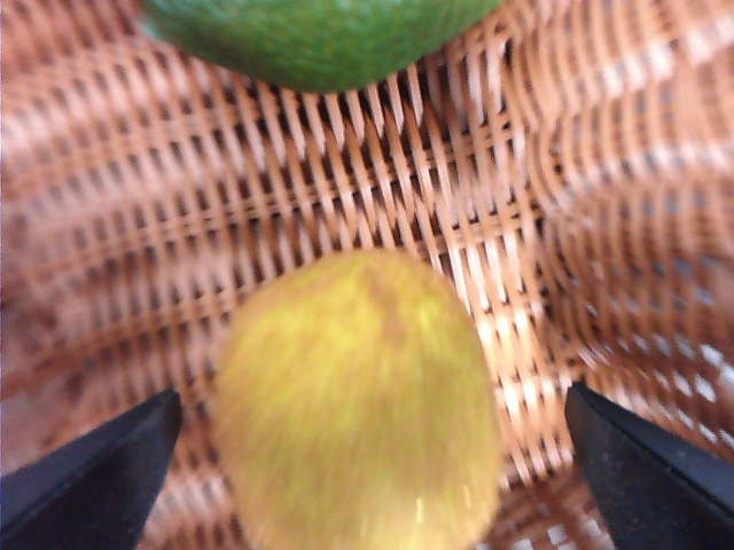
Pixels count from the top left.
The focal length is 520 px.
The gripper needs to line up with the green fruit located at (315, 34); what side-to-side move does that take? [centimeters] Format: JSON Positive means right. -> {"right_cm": -1.1}
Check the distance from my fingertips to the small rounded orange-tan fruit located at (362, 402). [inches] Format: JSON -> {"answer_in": 1.3}
